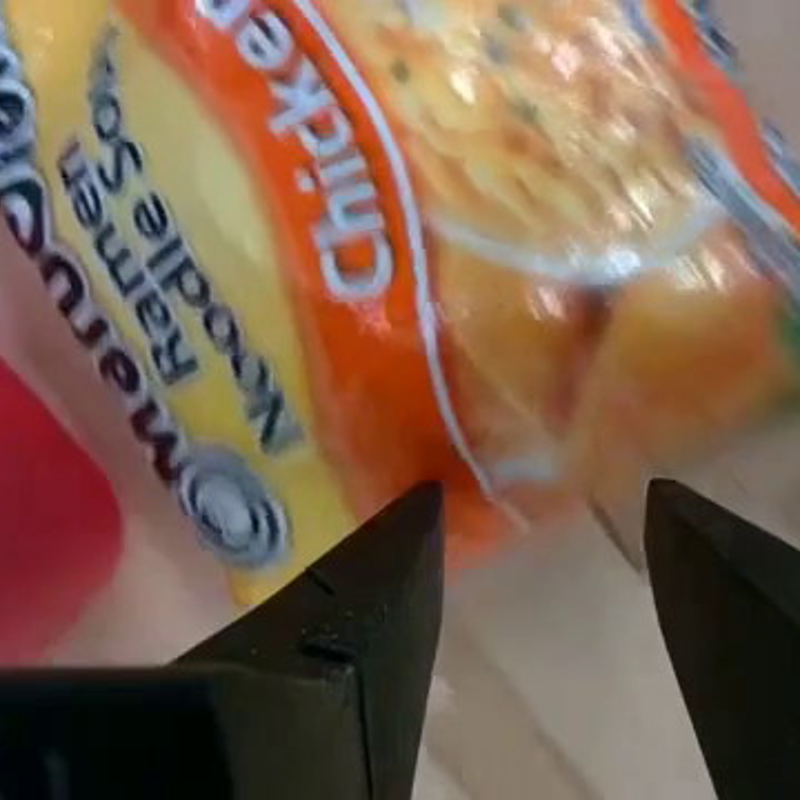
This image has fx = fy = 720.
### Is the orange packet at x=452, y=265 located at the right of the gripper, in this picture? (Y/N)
N.

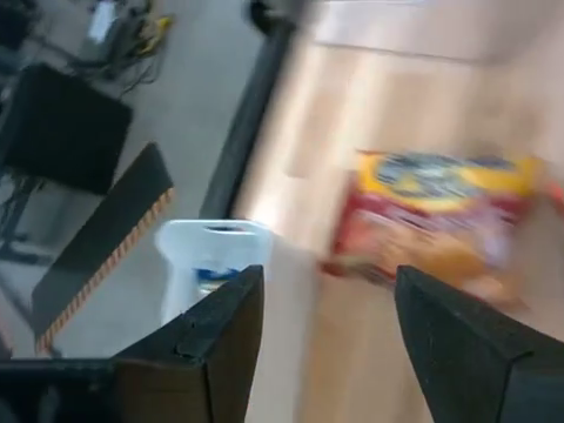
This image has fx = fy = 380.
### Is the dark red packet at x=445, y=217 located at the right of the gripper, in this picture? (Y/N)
Y.

